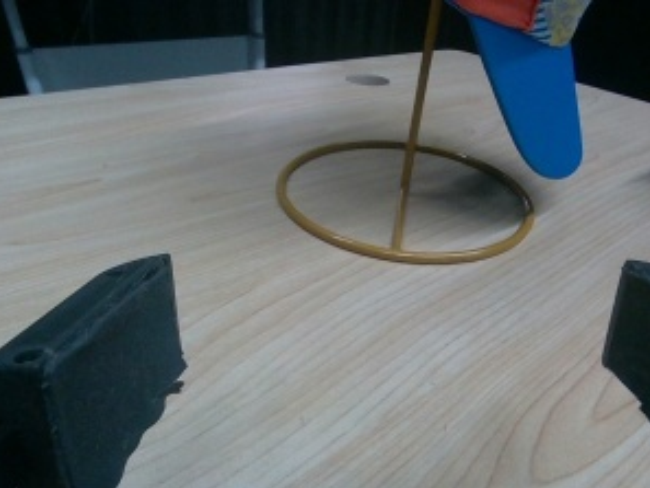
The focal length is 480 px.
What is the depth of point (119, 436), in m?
0.073
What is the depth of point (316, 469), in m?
0.145
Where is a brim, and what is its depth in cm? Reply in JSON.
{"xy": [530, 66], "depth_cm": 22.8}
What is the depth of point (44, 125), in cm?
35.9
